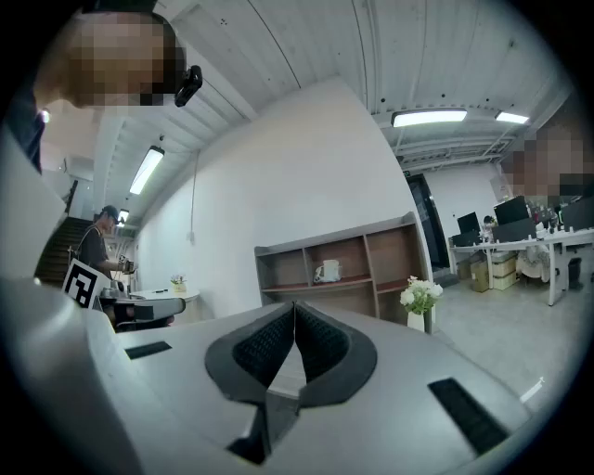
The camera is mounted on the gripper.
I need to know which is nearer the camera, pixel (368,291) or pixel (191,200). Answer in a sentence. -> Of pixel (368,291) and pixel (191,200), the camera is closer to pixel (368,291).
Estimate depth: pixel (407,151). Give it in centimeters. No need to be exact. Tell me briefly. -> Looking through the camera, pixel (407,151) is about 192 cm away.
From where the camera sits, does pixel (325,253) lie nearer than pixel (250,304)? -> yes
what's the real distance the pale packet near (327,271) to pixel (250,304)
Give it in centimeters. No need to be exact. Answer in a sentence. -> A straight line from the pale packet near (327,271) to pixel (250,304) would be 67 cm long.
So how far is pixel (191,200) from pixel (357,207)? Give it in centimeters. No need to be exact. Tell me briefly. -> The straight-line distance between pixel (191,200) and pixel (357,207) is 179 cm.
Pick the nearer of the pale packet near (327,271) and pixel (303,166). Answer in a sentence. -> Between the pale packet near (327,271) and pixel (303,166), the one more in the foreground is the pale packet near (327,271).
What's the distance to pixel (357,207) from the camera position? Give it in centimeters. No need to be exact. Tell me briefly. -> The camera is separated from pixel (357,207) by 77 cm.
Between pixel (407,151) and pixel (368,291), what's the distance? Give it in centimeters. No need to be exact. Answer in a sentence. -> Measured point to point, pixel (407,151) and pixel (368,291) are 272 cm apart.
